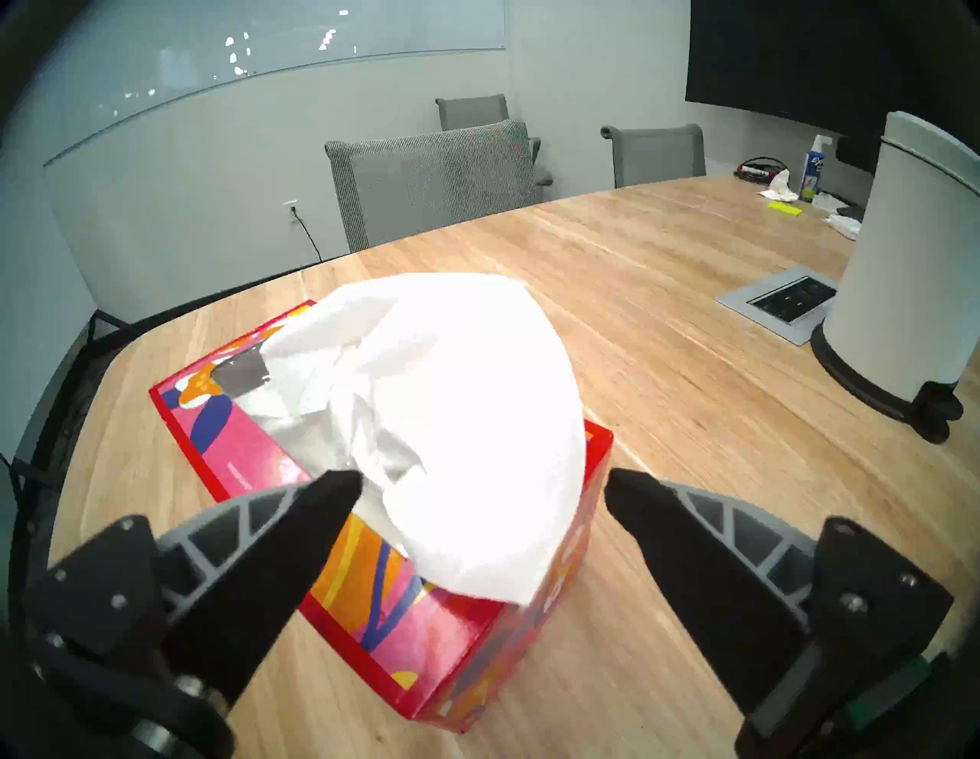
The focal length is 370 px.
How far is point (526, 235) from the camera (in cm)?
65.8
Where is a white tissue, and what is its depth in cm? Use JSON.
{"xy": [433, 383], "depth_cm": 13.5}
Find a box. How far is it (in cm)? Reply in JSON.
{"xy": [433, 649], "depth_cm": 9.4}
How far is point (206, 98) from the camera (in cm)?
149.4
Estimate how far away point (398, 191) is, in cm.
75.0
